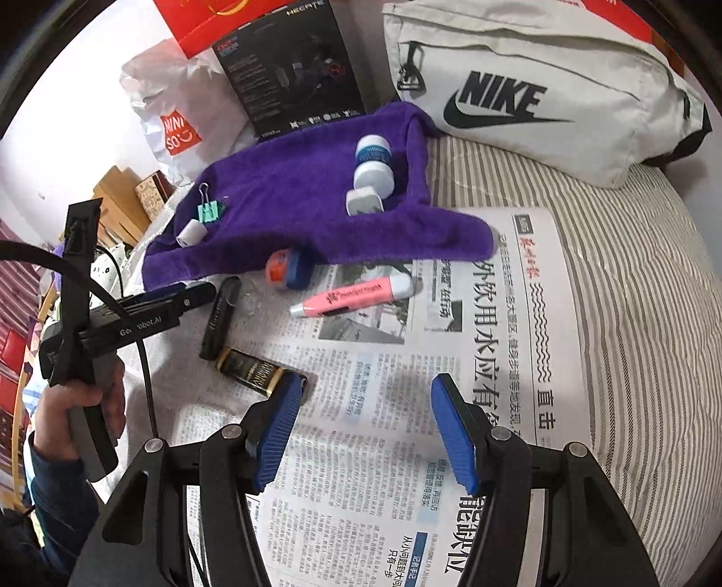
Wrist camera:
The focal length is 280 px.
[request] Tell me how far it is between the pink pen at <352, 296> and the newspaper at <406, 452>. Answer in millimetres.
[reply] 105 mm
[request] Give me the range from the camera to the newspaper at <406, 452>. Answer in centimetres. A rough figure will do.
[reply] 13 cm
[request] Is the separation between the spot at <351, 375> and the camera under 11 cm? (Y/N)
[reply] N
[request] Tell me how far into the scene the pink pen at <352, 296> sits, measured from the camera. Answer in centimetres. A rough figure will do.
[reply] 19 cm
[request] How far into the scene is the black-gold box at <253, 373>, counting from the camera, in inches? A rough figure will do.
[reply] 7 in
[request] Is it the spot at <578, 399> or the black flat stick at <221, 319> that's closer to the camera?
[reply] the spot at <578, 399>
